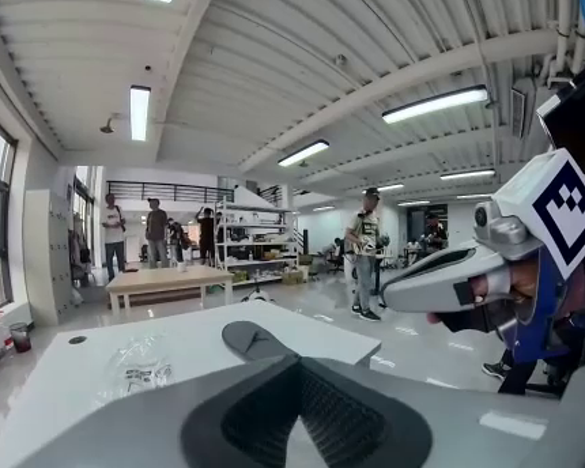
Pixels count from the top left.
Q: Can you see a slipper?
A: Yes.
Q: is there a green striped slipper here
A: No.
